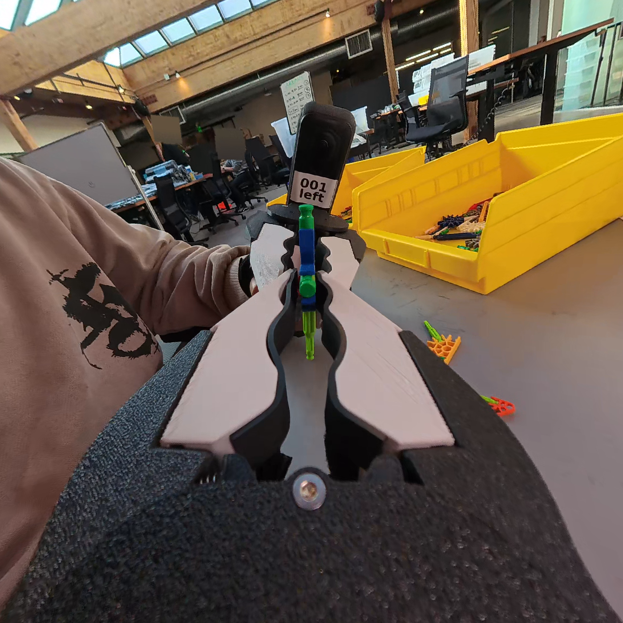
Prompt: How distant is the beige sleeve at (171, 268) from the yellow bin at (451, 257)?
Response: 13.3 inches.

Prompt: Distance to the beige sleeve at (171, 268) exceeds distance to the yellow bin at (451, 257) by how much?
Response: 3.7 inches.

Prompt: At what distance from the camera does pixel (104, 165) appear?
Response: 100.3 inches.

